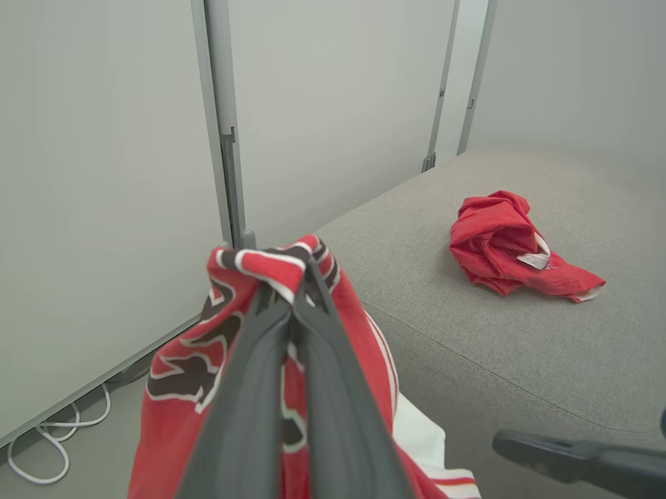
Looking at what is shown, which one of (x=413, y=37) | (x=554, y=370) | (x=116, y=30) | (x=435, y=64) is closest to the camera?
(x=554, y=370)

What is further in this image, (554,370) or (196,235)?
(196,235)

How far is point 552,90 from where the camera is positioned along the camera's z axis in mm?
1172

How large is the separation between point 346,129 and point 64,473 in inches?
41.30

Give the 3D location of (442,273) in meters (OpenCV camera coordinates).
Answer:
(0.158, 0.035, 0.508)

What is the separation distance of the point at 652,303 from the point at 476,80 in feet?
3.70

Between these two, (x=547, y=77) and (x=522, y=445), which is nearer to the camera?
(x=522, y=445)

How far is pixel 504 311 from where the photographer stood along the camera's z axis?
17.59 inches

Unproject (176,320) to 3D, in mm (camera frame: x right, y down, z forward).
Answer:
(-364, 168, 763)

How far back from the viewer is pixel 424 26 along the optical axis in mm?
1165

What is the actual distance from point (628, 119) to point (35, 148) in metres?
1.50

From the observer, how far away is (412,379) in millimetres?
443

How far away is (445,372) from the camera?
1.378 feet

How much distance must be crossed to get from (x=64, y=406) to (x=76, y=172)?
46.1 cm

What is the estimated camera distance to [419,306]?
0.47m

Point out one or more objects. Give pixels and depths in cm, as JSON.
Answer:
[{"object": "plain red shirt", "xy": [508, 242], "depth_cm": 45.8}]

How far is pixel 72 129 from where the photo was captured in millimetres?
469

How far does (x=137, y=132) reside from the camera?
549 millimetres
